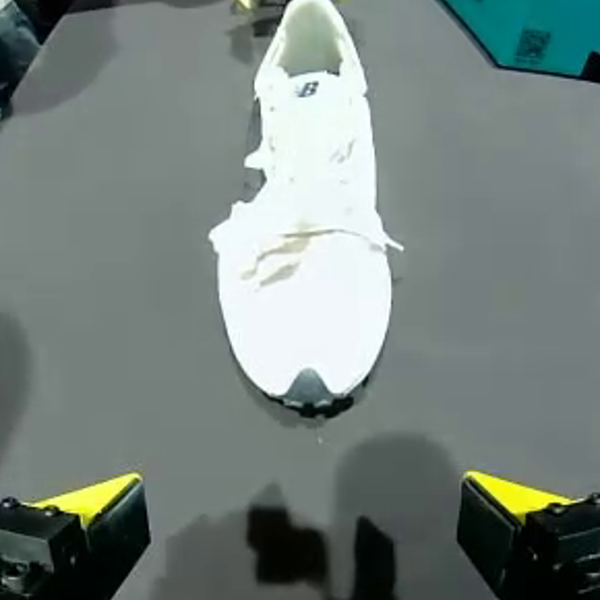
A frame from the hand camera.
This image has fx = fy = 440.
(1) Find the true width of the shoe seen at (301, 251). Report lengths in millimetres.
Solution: 89 mm
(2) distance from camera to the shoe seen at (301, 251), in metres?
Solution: 0.236 m
